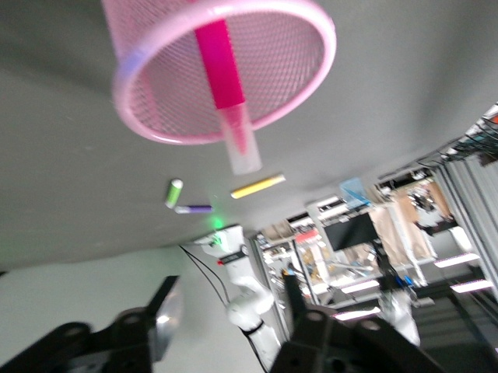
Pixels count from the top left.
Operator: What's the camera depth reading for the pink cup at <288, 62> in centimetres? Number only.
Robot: 15.1
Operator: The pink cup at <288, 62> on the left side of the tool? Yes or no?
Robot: No.
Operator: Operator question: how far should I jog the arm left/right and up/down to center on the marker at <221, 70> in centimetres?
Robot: left: 0.3, then up: 11.8
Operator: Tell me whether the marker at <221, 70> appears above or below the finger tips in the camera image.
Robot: Above.
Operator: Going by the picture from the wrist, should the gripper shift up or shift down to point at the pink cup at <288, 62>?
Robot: up
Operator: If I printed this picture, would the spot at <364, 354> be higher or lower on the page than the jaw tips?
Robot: Lower.
